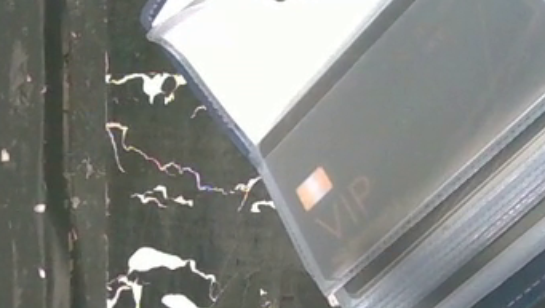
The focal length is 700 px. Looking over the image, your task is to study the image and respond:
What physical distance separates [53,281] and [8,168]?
0.173 feet

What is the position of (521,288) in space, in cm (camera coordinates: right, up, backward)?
(6.6, -3.5, -18.0)

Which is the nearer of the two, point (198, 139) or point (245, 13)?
point (245, 13)

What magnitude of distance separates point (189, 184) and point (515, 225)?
0.389 ft

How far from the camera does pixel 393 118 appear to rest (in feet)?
0.588

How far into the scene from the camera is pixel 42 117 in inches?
11.25

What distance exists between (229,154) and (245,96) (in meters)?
0.025

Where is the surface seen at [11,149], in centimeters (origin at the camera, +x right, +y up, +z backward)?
(-11.0, 0.2, -29.3)

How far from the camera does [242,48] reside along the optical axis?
219mm

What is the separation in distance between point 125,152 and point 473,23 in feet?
0.459

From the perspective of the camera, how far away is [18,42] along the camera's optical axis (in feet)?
0.957

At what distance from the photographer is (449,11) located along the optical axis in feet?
0.578

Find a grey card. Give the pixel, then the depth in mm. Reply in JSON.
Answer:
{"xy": [432, 99], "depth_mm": 172}

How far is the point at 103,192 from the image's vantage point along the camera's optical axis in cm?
26.7

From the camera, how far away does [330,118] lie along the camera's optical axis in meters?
0.195

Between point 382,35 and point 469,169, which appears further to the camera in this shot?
point 382,35

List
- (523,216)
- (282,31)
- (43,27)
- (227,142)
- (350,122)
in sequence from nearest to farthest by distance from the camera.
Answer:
(523,216), (350,122), (282,31), (227,142), (43,27)

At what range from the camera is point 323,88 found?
0.656ft
